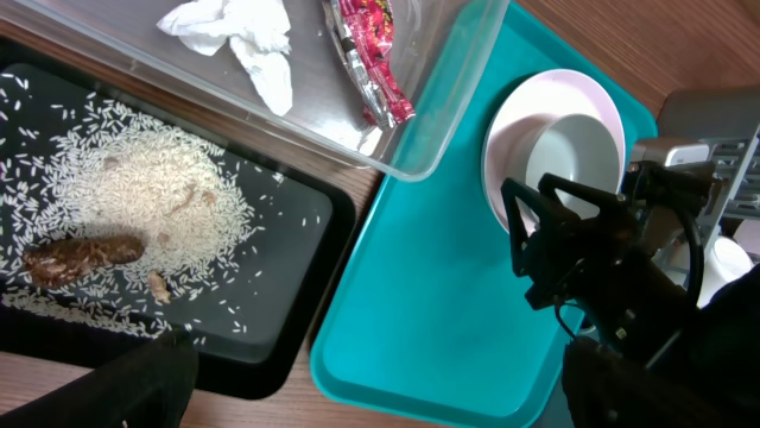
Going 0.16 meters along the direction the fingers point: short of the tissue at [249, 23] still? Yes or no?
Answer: Yes.
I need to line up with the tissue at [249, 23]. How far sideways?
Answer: 8.8 centimeters left.
